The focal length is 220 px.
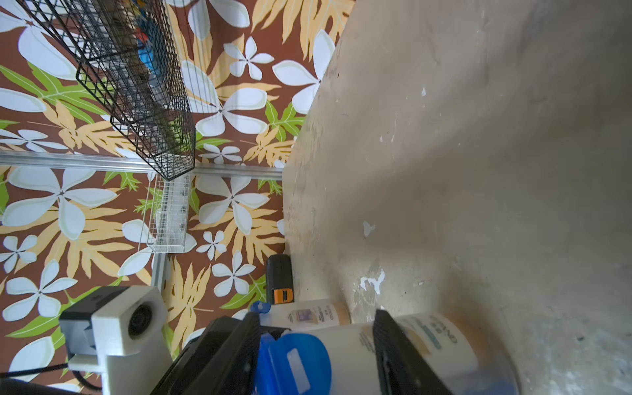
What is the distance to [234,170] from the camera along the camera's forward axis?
34.86 inches

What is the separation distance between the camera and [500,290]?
0.151 m

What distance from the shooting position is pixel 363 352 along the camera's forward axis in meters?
0.131

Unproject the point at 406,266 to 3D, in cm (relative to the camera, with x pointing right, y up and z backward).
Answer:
(9.7, -6.9, -23.5)

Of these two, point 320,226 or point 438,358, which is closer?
point 438,358

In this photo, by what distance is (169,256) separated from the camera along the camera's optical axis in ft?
2.460

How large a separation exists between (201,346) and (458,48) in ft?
1.055

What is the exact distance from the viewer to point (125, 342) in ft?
0.454

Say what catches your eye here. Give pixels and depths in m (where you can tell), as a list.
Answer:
- table (479,137): 0.166 m
- blue lid (314,372): 0.118 m
- clear jar (492,372)

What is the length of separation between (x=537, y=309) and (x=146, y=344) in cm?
25.2

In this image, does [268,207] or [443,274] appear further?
[268,207]

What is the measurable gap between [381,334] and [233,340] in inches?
2.16

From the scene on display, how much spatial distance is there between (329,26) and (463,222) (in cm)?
40.5

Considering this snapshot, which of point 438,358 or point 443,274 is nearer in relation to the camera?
point 438,358

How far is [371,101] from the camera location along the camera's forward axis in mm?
301

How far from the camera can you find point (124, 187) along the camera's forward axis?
2.502ft

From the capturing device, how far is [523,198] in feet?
0.457

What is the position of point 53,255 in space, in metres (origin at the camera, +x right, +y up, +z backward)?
(-0.771, -0.162, -0.653)
